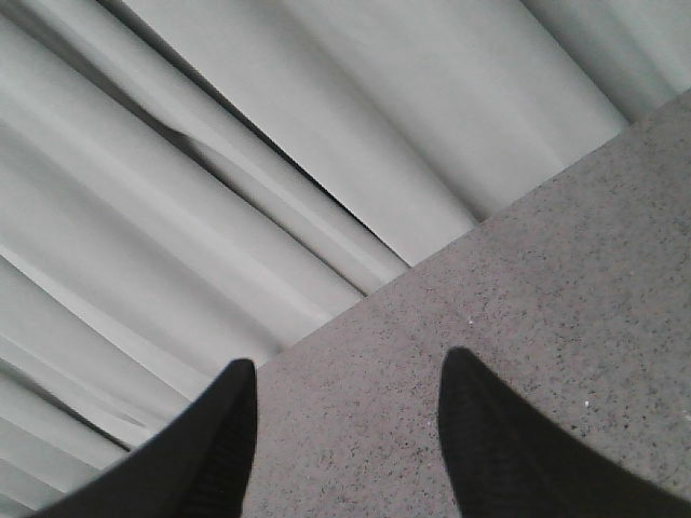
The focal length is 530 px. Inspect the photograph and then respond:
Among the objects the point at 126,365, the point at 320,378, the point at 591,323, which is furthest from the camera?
the point at 126,365

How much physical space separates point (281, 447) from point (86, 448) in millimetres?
672

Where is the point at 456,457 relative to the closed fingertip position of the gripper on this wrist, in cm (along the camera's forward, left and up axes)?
(-1.5, -2.0, -0.8)

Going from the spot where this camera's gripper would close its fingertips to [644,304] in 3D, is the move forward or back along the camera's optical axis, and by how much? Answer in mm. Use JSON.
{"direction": "forward", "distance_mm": 231}

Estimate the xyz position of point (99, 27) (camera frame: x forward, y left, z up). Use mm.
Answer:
(528, 247, 218)

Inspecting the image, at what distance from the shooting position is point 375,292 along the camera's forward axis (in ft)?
2.160

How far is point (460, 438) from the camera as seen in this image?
9.9 cm

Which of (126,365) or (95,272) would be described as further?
(126,365)

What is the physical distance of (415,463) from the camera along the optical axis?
1.334ft

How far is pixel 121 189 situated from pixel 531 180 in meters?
0.477

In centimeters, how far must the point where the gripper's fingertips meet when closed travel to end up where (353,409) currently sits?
42.3

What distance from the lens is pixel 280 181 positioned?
1.924 feet

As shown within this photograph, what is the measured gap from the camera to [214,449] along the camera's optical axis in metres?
0.079

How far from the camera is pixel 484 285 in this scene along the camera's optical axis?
496 millimetres

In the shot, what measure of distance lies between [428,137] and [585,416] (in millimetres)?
320

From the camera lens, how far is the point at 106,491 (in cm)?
6.7

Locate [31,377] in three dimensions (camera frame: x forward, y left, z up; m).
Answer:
(0.913, 0.543, -0.221)

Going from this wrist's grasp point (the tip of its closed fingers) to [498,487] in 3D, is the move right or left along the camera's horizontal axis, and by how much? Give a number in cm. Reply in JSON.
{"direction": "right", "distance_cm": 2.1}

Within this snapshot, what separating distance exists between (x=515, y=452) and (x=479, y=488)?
0.062ft

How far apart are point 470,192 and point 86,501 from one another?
1.793ft

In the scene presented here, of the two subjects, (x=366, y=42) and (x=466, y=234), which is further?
(x=466, y=234)

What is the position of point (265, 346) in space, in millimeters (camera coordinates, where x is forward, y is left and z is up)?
(769, 122, -144)

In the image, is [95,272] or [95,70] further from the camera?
[95,272]

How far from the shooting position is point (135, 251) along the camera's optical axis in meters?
0.702

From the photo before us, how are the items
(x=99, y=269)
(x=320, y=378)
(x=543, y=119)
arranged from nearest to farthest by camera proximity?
1. (x=543, y=119)
2. (x=320, y=378)
3. (x=99, y=269)

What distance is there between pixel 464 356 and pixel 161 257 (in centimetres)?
66.5

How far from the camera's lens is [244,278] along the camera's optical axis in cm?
70.4
